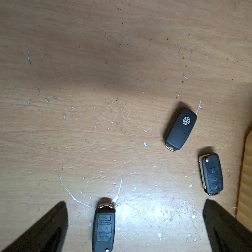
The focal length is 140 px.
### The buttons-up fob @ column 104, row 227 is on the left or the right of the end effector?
Left

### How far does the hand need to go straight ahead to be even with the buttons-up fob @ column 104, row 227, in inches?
2.6 in

